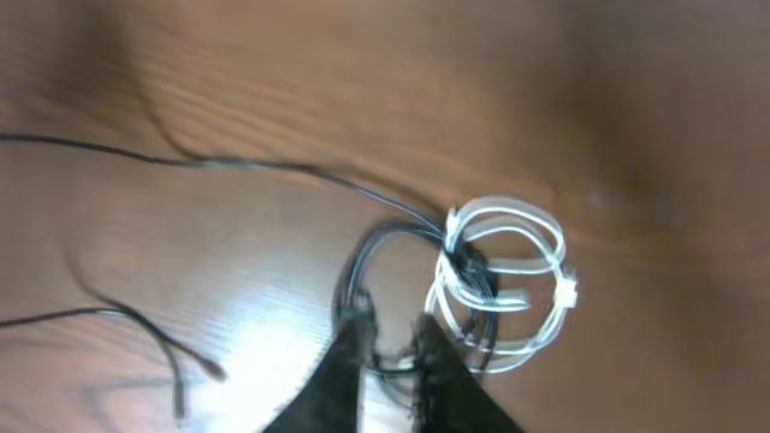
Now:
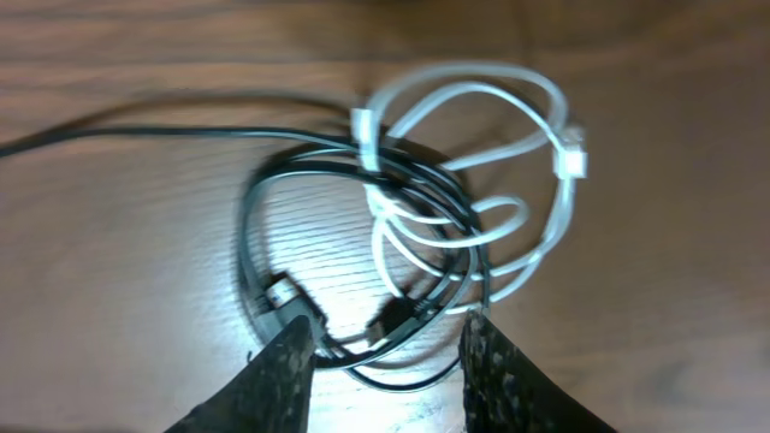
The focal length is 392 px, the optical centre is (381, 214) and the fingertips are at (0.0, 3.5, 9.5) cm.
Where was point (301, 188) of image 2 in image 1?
[403, 246]
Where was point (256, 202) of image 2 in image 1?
[373, 244]
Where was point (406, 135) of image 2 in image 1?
[472, 241]
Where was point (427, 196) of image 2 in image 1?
[474, 278]
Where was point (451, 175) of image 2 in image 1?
[491, 273]
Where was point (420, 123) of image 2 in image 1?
[483, 236]
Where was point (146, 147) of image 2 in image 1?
[329, 189]
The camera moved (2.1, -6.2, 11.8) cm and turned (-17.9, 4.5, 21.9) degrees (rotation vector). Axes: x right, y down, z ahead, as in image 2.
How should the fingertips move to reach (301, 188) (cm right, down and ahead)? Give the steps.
Same point in image 1: (403, 246)
Lens distortion: small
With the camera's turn undone = (403, 246) rotated by (17.9, -4.5, -21.9) degrees = (360, 120)
Shift in y = 120 - 188 = -68 px
Pixels from centre = 120 - 214 = -94 px
Depth = (focal length * move down - pixels from centre * move ahead) / shift = (392 * (-6.2) - (-94) * 11.8) / (-68) = (-2430.4 - (-1109.2)) / (-68) = -1321.2 / (-68) = 19.4 cm
Right of the camera = (x - centre x) * depth / focal length = (301 - 381) * 19.4 / 392 = -4.0 cm
Down from the camera = (y - centre y) * depth / focal length = (188 - 214) * 19.4 / 392 = -1.3 cm
From the fingertips = (right, down, depth) - fingertips = (-4.0, -1.3, 19.4) - (0.0, 3.5, 9.5) = (-4.0, -4.8, 9.9) cm
Between the fingers? no
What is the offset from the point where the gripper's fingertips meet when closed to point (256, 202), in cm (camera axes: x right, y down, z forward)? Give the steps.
Same point in image 1: (373, 244)
Lens distortion: small
With the camera's turn undone = (373, 244) rotated by (17.9, -4.5, -21.9) degrees = (330, 129)
Shift in x = 330 - 256 = 74 px
Pixels from centre = 330 - 381 = -51 px
Depth = (focal length * move right - pixels from centre * move ahead) / shift = (392 * 2.1 - (-51) * 11.8) / 74 = (823.2 - (-601.8)) / 74 = 1425 / 74 = 19.3 cm
Right of the camera = (x - centre x) * depth / focal length = (256 - 381) * 19.3 / 392 = -6.2 cm
Down from the camera = (y - centre y) * depth / focal length = (202 - 214) * 19.3 / 392 = -0.6 cm
From the fingertips = (right, down, depth) - fingertips = (-6.2, -0.6, 19.3) - (0.0, 3.5, 9.5) = (-6.2, -4.1, 9.8) cm
Between the fingers? no
